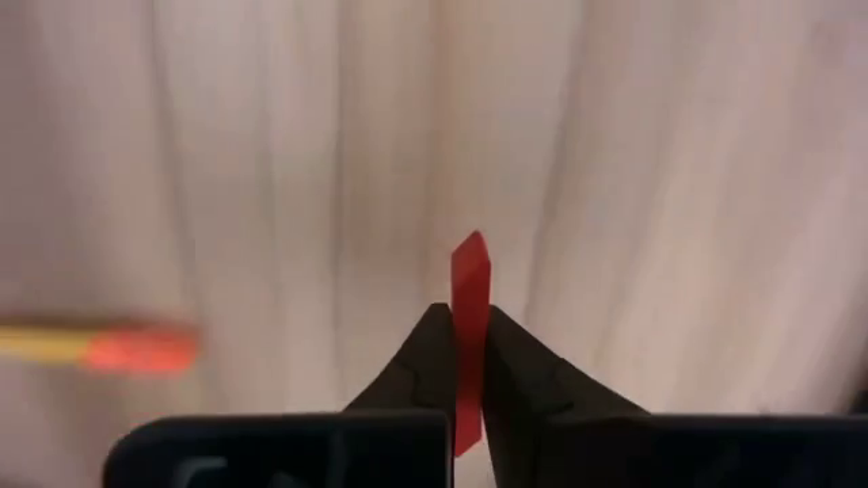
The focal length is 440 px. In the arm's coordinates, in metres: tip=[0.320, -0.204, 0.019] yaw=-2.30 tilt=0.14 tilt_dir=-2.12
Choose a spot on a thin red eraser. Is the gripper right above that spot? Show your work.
Thin red eraser: pixel (467, 336)
Where the gripper would land: (457, 286)
Offset right in the image ≈ -0.005 m (measured in the arm's xy plane; from this camera angle, the point appears right of the landing spot)
Offset up in the image ≈ 0.005 m (measured in the arm's xy plane; from this camera angle, the point appears below the landing spot)
Image right, in the arm's axes = (cos(yaw), sin(yaw)) = (cos(-2.30), sin(-2.30)) = (-0.666, -0.746)
Image up, in the arm's axes = (-sin(yaw), cos(yaw)) = (0.746, -0.666)
Move = offset right · image right + offset up · image up = -0.005 · (-0.666, -0.746) + 0.005 · (0.746, -0.666) = (0.007, 0.000) m
Target = tip + move = (0.320, -0.204) + (0.007, 0.000) = (0.327, -0.204) m
Length of the move = √(0.007² + 0.000²) = 0.007 m
Lined up (within 0.02 m)? 0.007 < 0.02, so yes
